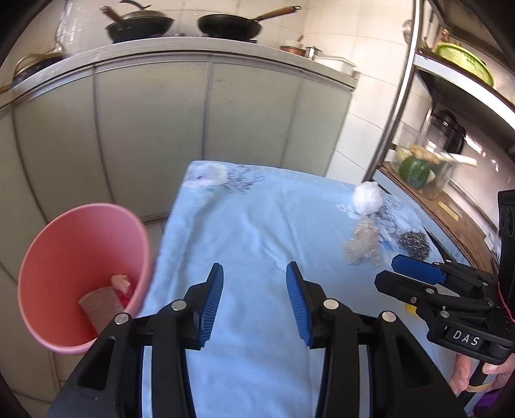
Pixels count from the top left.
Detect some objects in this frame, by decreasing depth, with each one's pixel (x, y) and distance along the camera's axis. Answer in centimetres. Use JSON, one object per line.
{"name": "green squash", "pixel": [415, 172], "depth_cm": 39.8}
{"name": "white mesh ball", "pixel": [367, 199], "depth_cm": 31.6}

